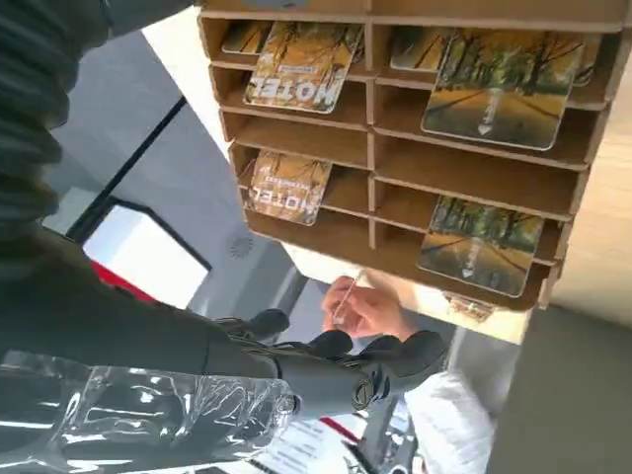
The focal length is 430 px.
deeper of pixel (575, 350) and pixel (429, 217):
pixel (575, 350)
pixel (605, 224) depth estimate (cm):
32.5
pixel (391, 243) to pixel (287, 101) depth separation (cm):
4.7
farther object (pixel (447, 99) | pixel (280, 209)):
pixel (280, 209)
